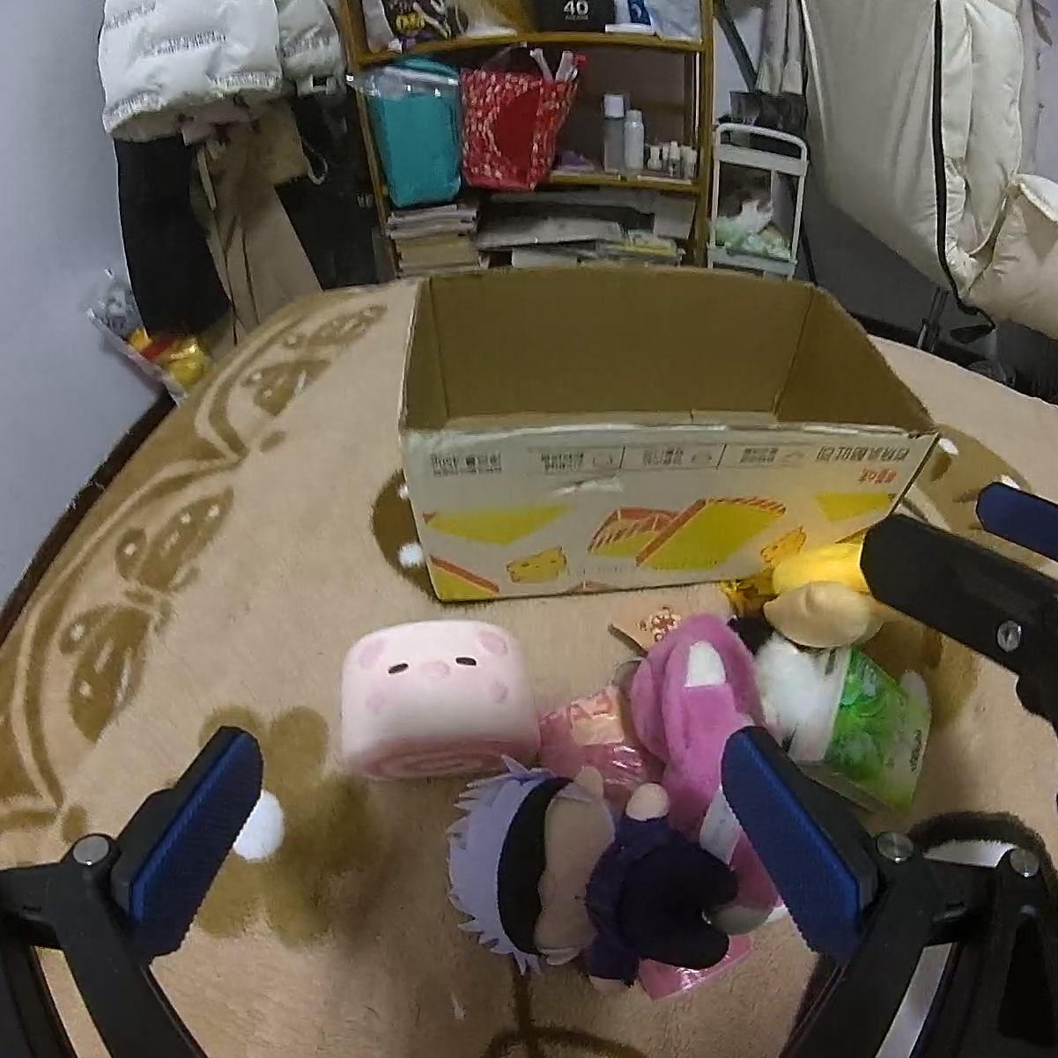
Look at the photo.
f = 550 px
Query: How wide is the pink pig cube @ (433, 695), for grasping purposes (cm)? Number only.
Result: 7.9
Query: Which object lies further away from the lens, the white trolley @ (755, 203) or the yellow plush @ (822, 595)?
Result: white trolley
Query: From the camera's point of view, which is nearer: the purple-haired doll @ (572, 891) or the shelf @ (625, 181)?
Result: purple-haired doll
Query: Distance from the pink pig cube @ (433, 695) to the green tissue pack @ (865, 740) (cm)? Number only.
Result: 18.0
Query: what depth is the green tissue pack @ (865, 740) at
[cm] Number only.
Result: 18.0
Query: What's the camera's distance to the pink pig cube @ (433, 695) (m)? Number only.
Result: 0.199
